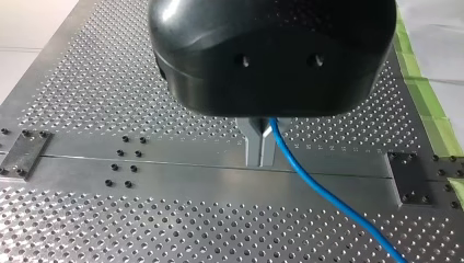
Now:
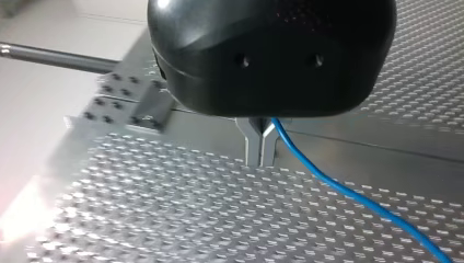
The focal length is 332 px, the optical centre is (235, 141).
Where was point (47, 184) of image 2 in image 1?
out of view
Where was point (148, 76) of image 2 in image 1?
[20, 125]
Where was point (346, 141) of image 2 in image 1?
[194, 166]
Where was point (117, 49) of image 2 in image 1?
hidden
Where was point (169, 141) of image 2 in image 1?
[35, 187]
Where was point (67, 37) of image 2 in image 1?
out of view
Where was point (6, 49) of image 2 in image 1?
out of view
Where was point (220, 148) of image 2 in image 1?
[82, 187]
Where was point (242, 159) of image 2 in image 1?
[102, 195]
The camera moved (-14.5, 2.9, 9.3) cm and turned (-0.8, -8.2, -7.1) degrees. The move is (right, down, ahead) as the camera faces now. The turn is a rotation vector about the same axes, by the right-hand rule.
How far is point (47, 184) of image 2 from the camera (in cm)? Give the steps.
Match in image 1: out of view, so can't triangulate
Depth ≈ 41.4 cm
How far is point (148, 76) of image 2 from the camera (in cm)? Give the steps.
Match in image 1: (20, 125)
Lens distortion: small
With the camera's turn undone = (20, 125) rotated by (0.8, 8.2, 7.1) degrees = (85, 100)
Parallax in x = 85 − 148 = -63 px
Pixels from centre = 85 − 235 = -150 px
Depth = (focal length × move right − pixels from centre × move ahead) / parallax = (332 × (-14.5) − (-150) × 9.3) / (-63) = (-4814 − (-1395)) / (-63) = -3419 / (-63) = 54.3 cm
